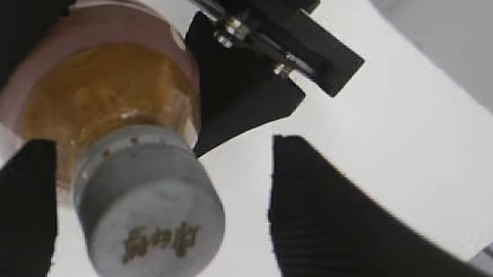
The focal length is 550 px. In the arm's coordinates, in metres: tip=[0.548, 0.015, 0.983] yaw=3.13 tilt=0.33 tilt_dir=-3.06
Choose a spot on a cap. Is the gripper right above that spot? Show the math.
Cap: pixel (149, 208)
Where the gripper would land: (168, 182)
Offset right in the image ≈ -0.008 m
Offset up in the image ≈ 0.003 m
Image right, in the arm's axes = (cos(yaw), sin(yaw)) = (cos(3.13), sin(3.13)) = (-1.000, 0.012)
Image up, in the arm's axes = (-sin(yaw), cos(yaw)) = (-0.012, -1.000)
Move = offset right × image right + offset up × image up = -0.008 × (-1.000, 0.012) + 0.003 × (-0.012, -1.000) = (0.008, -0.003) m
Goal = tip + move = (0.548, 0.015) + (0.008, -0.003) = (0.556, 0.012) m
Length of the move = √(0.008² + (-0.003)²) = 0.009 m
Lined up (within 0.02 m)? 0.009 < 0.02, so yes
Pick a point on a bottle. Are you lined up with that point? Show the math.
Bottle: pixel (106, 87)
Where the gripper would land: (168, 182)
Offset right in the image ≈ -0.006 m
Offset up in the image ≈ 0.011 m
Image right, in the arm's axes = (cos(yaw), sin(yaw)) = (cos(3.13), sin(3.13)) = (-1.000, 0.012)
Image up, in the arm's axes = (-sin(yaw), cos(yaw)) = (-0.012, -1.000)
Move = offset right × image right + offset up × image up = -0.006 × (-1.000, 0.012) + 0.011 × (-0.012, -1.000) = (0.006, -0.011) m
Goal = tip + move = (0.548, 0.015) + (0.006, -0.011) = (0.554, 0.004) m
Length of the move = √(0.006² + (-0.011)²) = 0.013 m
Lined up (within 0.02 m)? 0.013 < 0.02, so yes
